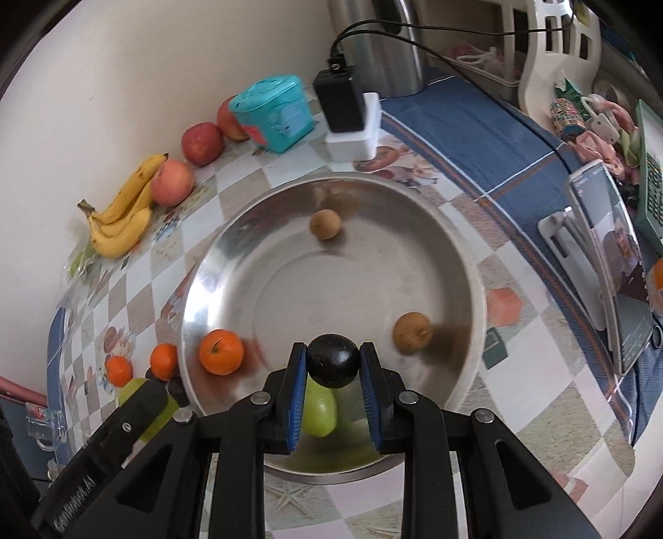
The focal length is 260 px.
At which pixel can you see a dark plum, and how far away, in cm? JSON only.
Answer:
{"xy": [333, 360], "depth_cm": 10.7}

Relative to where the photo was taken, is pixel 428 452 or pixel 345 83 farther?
pixel 345 83

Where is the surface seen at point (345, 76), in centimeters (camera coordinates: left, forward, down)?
(-1.4, 17.0, -18.6)

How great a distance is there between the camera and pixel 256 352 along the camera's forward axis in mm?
198

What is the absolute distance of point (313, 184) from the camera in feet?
0.69

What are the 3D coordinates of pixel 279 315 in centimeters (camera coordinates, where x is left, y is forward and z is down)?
(4.2, 20.5, 2.5)

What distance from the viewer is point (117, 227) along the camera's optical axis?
0.33 meters

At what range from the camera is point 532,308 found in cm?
14.5

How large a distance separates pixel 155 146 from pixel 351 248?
434 mm

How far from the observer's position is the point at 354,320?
186 millimetres

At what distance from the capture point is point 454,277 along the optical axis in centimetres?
15.3

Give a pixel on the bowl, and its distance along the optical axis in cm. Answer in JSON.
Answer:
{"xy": [468, 273], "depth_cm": 14.0}

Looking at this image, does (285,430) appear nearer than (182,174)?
Yes

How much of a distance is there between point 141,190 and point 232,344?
358 millimetres

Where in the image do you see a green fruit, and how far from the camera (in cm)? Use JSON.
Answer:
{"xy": [319, 408], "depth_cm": 13.7}

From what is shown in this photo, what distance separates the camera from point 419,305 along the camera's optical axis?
173 millimetres

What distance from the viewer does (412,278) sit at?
0.598 feet

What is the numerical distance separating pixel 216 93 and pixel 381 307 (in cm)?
45.1

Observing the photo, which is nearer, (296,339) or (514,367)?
(514,367)
